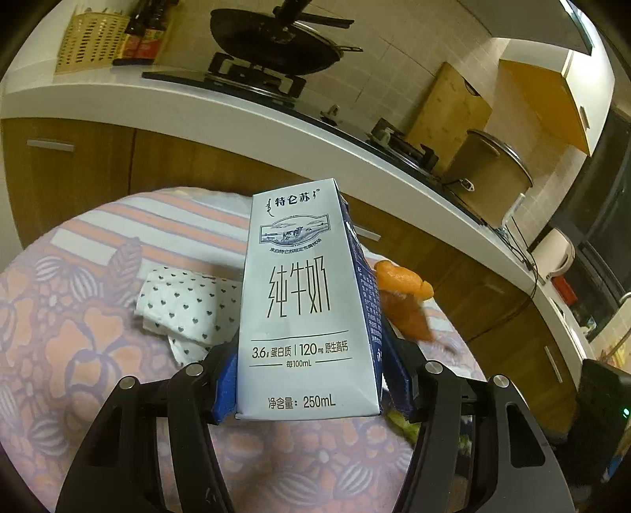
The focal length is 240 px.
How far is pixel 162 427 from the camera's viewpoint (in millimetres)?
89

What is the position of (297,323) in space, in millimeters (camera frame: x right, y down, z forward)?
(-7, 24, 93)

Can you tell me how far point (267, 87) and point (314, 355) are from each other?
0.519 metres

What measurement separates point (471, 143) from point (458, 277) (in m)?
0.413

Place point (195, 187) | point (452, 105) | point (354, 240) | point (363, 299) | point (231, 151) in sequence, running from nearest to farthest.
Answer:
point (363, 299) < point (354, 240) < point (231, 151) < point (195, 187) < point (452, 105)

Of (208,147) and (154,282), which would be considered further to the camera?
(208,147)

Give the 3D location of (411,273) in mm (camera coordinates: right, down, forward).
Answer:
(113, 14, 269)

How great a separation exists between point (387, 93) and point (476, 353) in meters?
0.986

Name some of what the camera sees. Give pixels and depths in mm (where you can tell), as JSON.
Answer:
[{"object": "crumpled heart-print paper napkin", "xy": [185, 306], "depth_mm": 133}, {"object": "kitchen counter", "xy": [237, 103], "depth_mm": 221}, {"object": "orange peel", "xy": [406, 296]}]

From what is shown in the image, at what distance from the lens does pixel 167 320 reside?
0.120 m

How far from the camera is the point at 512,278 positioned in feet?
1.591

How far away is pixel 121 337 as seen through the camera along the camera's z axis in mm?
110

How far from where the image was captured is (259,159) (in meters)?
0.248

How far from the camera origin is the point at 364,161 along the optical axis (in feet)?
0.862

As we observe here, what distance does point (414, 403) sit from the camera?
0.214 feet

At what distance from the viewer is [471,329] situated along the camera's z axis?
2.196ft

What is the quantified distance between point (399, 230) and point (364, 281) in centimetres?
28.0

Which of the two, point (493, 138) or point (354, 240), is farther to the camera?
point (493, 138)
